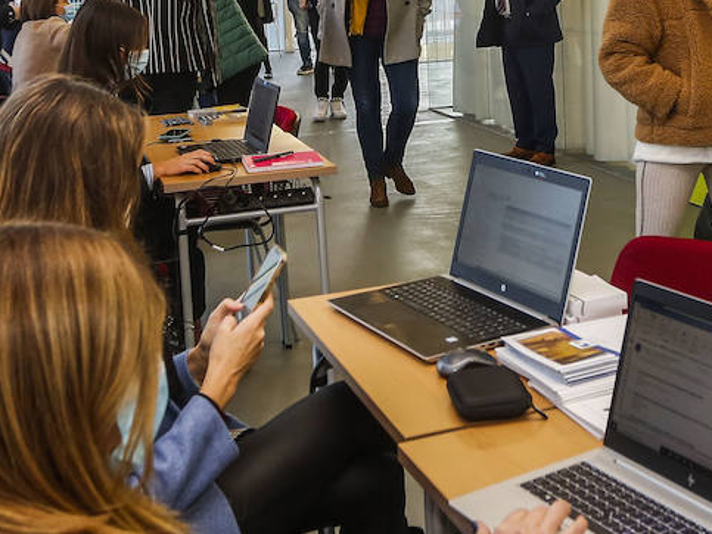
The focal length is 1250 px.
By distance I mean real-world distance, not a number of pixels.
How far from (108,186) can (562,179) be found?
84cm

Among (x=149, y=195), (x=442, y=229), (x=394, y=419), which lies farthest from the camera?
(x=442, y=229)

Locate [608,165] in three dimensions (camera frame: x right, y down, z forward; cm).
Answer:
(158, -63, 775)

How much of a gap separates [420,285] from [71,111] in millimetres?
855

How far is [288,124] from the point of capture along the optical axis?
203 inches

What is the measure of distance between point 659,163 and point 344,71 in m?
7.03

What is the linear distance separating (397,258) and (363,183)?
6.58 ft

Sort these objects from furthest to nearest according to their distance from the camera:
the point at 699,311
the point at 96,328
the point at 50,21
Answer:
the point at 50,21 → the point at 699,311 → the point at 96,328

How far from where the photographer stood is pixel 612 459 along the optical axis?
5.98 feet

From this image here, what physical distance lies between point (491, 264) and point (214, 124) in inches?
113

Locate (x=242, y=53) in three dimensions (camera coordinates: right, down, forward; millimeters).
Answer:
(-553, -1050, 6169)

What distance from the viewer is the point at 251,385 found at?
4292mm

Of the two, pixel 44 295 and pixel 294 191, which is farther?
pixel 294 191

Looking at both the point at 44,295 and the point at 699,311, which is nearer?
the point at 44,295

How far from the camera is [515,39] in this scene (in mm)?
7513

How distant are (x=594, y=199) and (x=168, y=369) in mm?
4772

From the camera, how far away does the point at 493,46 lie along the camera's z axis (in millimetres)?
8119

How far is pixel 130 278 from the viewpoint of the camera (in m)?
1.25

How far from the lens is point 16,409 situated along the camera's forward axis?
1151 millimetres

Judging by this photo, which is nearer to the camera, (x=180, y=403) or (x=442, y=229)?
(x=180, y=403)

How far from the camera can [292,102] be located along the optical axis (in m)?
11.4

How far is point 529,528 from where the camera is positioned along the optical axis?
1531 mm

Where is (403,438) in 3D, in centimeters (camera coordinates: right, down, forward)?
(8, 27, 198)
